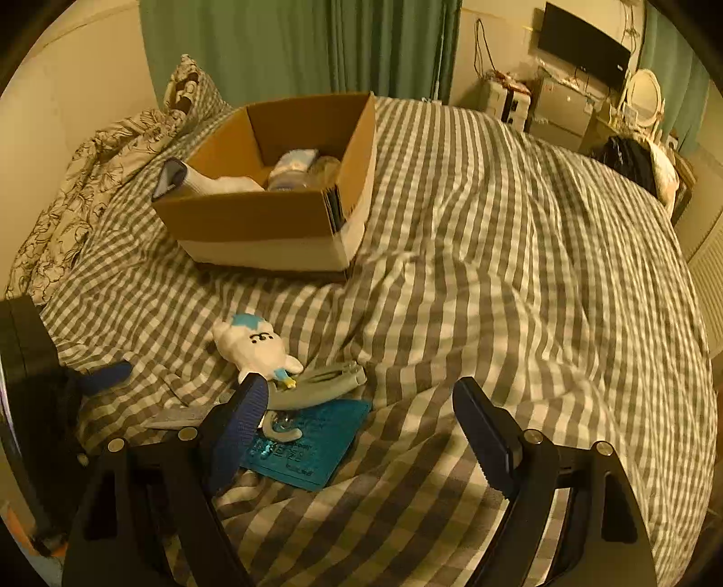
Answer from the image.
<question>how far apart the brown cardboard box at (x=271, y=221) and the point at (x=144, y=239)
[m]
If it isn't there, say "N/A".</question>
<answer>roughly 0.293 m</answer>
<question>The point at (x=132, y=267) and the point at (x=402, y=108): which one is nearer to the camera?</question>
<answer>the point at (x=132, y=267)</answer>
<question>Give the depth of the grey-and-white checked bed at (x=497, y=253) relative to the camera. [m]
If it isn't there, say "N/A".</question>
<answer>roughly 0.258 m</answer>
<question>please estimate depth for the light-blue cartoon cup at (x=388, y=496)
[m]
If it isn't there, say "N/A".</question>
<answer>N/A</answer>
